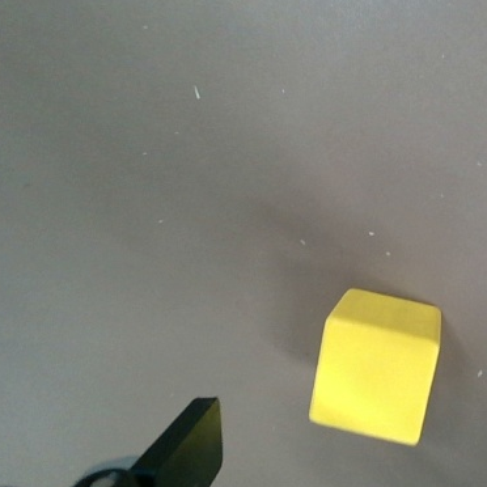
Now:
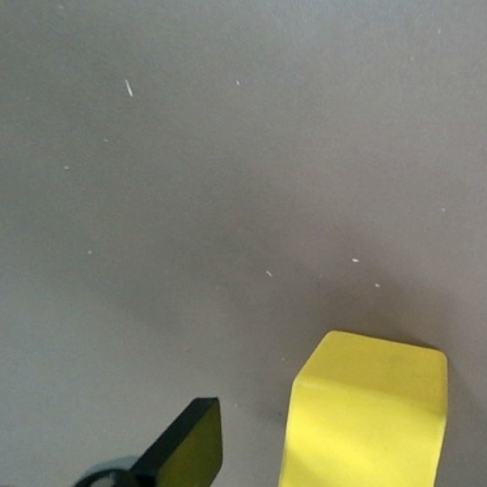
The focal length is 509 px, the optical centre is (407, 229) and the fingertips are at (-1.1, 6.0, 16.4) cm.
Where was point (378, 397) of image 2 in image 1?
[388, 333]
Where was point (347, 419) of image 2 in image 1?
[365, 348]
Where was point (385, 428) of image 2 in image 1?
[392, 355]
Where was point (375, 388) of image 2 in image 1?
[386, 326]
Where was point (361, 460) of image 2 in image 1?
[374, 379]
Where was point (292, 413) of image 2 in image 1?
[324, 342]
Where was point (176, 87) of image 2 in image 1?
[234, 92]
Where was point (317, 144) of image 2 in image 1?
[344, 141]
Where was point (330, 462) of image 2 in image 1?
[350, 381]
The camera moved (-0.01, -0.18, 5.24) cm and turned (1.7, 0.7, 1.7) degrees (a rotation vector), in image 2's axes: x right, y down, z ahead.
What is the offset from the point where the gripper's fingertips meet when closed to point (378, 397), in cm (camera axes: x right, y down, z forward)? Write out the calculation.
In image 1: (388, 333)
Lens distortion: small
Without the rotation = (388, 333) rotated by (-1.7, -0.7, -1.7) degrees = (385, 350)
Disparity in y = 350 - 397 = -47 px
Pixels from centre = 350 - 229 = 121 px
Depth = (focal length * move down - pixels from centre * move ahead) / disparity = (509 * (-0.18) - 121 * 5.24) / (-47) = (-91.62 - 634.04) / (-47) = -725.66 / (-47) = 15.4 cm
Right of the camera = (x - centre x) * depth / focal length = (378 - 407) * 15.4 / 509 = -0.9 cm
Down from the camera = (y - centre y) * depth / focal length = (397 - 229) * 15.4 / 509 = 5.1 cm
Offset = (right, down, depth) - fingertips = (-0.9, 5.1, 15.4) - (-1.1, 6.0, 16.4) = (0.2, -0.9, -1.0) cm
Would the fingertips close on that exact spot? yes
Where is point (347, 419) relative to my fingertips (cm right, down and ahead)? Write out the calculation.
In image 1: (365, 348)
Lens distortion: small
Without the rotation = (365, 348) rotated by (-1.7, -0.7, -1.7) degrees = (362, 365)
Disparity in y = 365 - 419 = -54 px
Pixels from centre = 365 - 229 = 136 px
Depth = (focal length * move down - pixels from centre * move ahead) / disparity = (509 * (-0.18) - 136 * 5.24) / (-54) = (-91.62 - 712.64) / (-54) = -804.26 / (-54) = 14.9 cm
Right of the camera = (x - centre x) * depth / focal length = (347 - 407) * 14.9 / 509 = -1.8 cm
Down from the camera = (y - centre y) * depth / focal length = (419 - 229) * 14.9 / 509 = 5.6 cm
Offset = (right, down, depth) - fingertips = (-1.8, 5.6, 14.9) - (-1.1, 6.0, 16.4) = (-0.7, -0.4, -1.5) cm
Would the fingertips close on that exact spot? yes
